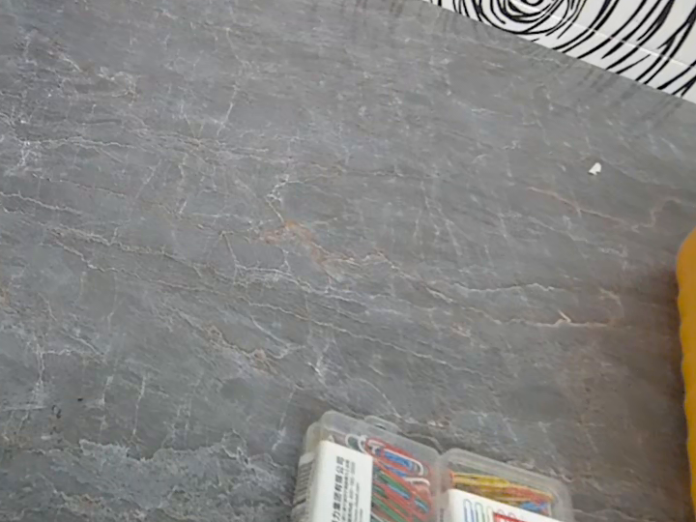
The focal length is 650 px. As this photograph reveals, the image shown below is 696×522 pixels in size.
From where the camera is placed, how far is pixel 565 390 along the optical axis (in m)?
0.368

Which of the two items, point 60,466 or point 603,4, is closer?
point 60,466

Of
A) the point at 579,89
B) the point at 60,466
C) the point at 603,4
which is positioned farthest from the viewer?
the point at 603,4

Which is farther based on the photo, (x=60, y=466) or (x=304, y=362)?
(x=304, y=362)

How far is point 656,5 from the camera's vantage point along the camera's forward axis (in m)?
0.597

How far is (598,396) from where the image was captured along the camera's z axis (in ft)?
1.223

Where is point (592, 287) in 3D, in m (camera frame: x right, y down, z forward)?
(0.126, 0.013, 0.421)

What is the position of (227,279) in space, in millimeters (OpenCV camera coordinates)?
(-62, 9, 325)

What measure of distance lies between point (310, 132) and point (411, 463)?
0.208 m

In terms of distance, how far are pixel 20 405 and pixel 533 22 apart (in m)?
0.524

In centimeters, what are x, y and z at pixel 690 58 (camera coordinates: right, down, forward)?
(25.8, -15.5, 62.1)

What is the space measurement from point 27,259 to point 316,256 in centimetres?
15.1

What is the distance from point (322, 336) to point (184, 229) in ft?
0.284

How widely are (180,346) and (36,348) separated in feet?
0.215

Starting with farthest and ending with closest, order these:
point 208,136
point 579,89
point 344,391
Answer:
point 579,89 > point 208,136 > point 344,391

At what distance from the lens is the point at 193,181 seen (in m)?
0.355

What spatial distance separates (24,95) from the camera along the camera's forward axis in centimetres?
34.5

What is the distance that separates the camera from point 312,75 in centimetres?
45.2

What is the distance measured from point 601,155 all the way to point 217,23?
27.4cm

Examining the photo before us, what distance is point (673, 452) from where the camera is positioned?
369 millimetres

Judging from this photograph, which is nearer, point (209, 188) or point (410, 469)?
point (410, 469)

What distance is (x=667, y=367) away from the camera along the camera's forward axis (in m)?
0.404

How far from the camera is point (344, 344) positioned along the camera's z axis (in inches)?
13.01
